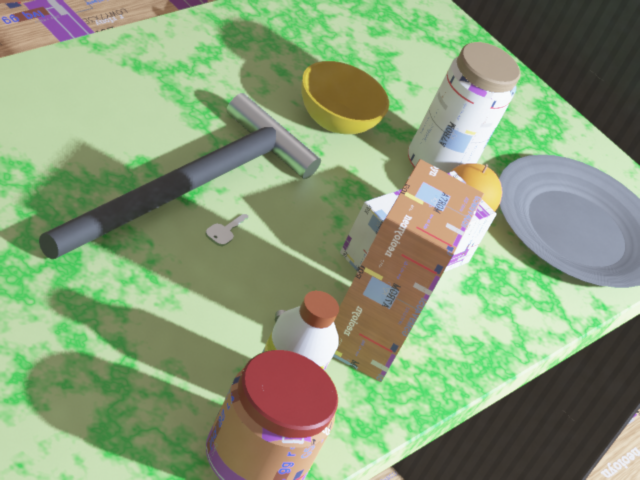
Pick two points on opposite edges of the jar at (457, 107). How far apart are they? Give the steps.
Physical size ≈ 6.8 cm
Edges: (435, 96), (495, 127)
Apparent size = √((495 - 435)² + (127 - 96)²) = 68 px
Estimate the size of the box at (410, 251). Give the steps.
Physical size ≈ 19.3 cm
Edges: (350, 364), (451, 176)
Apparent size = √((451 - 350)² + (364 - 176)²) = 213 px
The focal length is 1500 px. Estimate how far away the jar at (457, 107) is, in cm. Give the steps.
Distance = focal length · physical size / apparent size = 1500 · 6.8 / 68 = 150.0 cm
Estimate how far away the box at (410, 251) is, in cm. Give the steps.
Distance = focal length · physical size / apparent size = 1500 · 19.3 / 213 = 135.9 cm
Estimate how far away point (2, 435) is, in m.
1.173
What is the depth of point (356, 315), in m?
1.317
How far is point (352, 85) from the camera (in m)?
1.622
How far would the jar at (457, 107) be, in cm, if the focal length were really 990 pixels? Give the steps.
Distance = focal length · physical size / apparent size = 990 · 6.8 / 68 = 99.0 cm
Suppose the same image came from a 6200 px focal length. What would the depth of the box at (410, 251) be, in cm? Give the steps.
Distance = focal length · physical size / apparent size = 6200 · 19.3 / 213 = 561.8 cm
